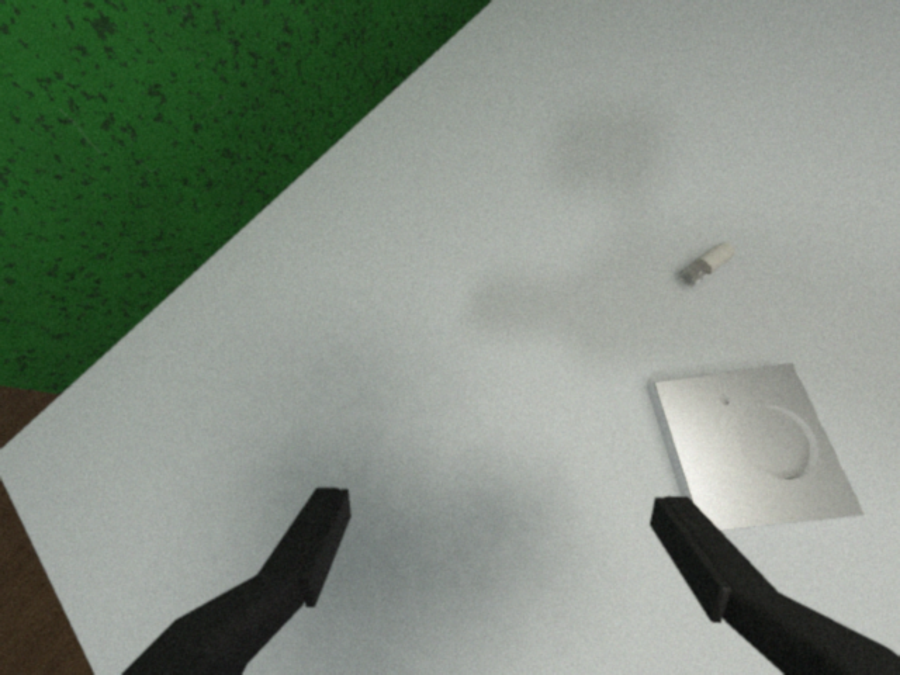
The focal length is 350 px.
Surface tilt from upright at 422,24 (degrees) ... 0
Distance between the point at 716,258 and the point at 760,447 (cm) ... 12
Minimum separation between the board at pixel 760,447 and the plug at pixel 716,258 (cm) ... 6
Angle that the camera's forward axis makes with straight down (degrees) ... 21
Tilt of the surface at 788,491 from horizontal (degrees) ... 0
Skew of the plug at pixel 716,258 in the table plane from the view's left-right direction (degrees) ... 35
